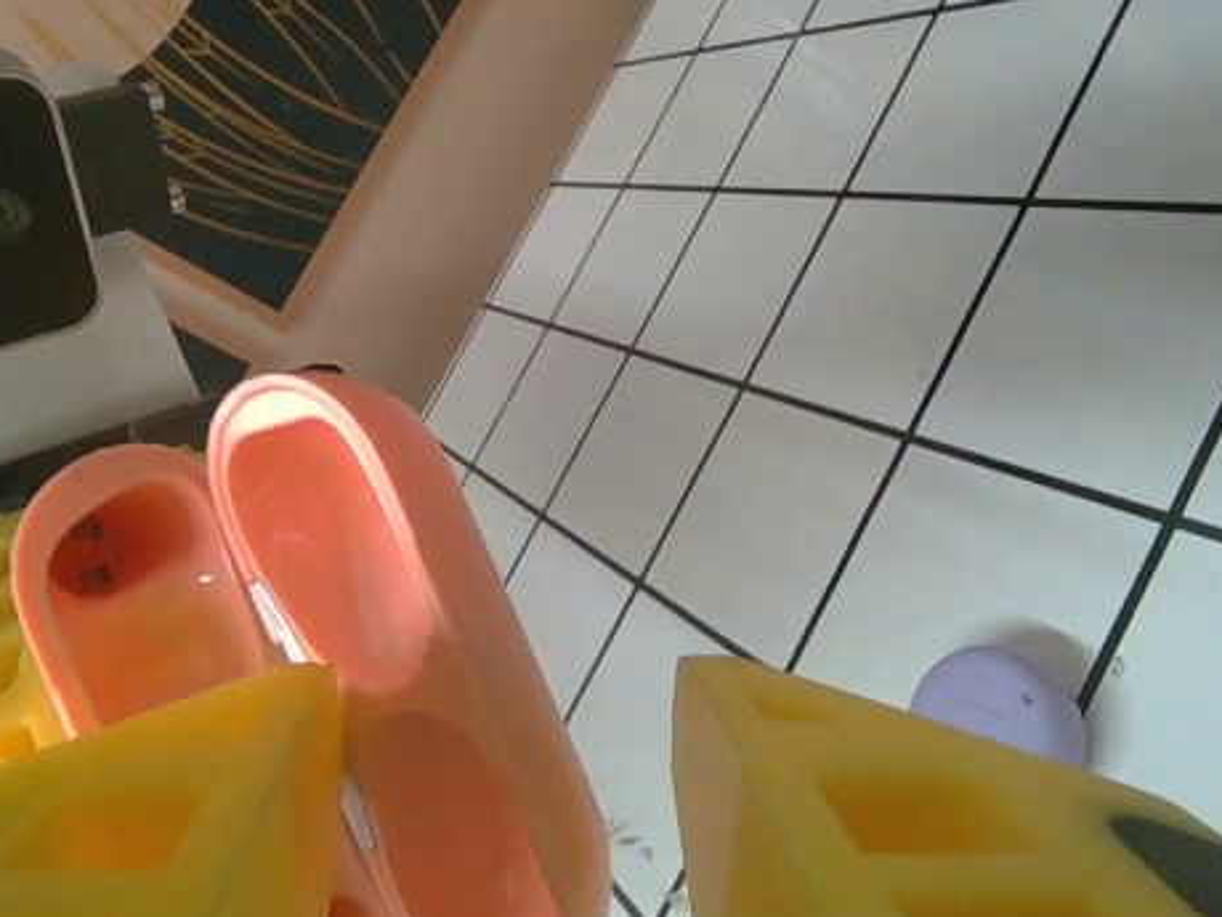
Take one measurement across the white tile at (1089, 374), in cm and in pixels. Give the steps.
True size ≈ 9.3 cm
Edge pixels: (1044, 468), (1165, 217)
Size in pixels = sqrt((1165 - 1044)^2 + (468 - 217)^2) = 279 px
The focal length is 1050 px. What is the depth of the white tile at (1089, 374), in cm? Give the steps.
Depth = focal length * true size / size in pixels = 1050 * 9.3 / 279 = 35.0 cm
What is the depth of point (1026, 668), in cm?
28.8
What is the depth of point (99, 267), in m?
0.169
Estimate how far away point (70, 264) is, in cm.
16.1
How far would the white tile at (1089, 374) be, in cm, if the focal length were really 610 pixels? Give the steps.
Depth = focal length * true size / size in pixels = 610 * 9.3 / 279 = 20.3 cm
